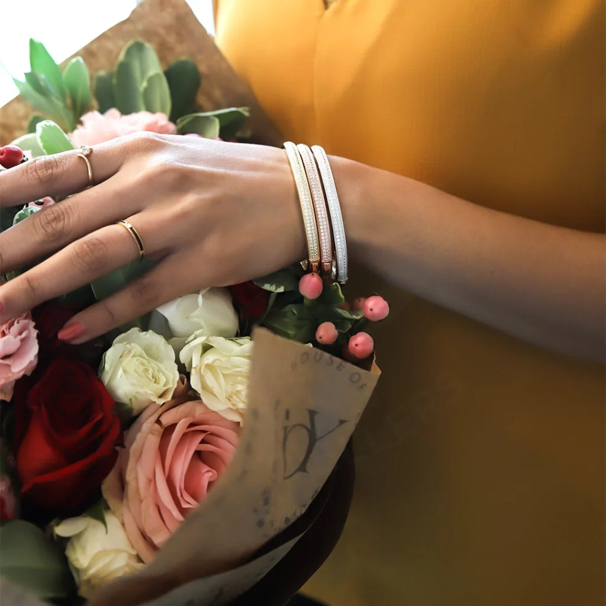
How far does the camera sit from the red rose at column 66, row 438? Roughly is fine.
About 29 cm.
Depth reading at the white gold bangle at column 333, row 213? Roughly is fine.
About 37 cm.
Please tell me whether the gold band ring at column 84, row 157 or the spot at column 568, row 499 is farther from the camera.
The spot at column 568, row 499.
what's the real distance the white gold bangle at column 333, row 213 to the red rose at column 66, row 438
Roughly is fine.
About 16 cm.
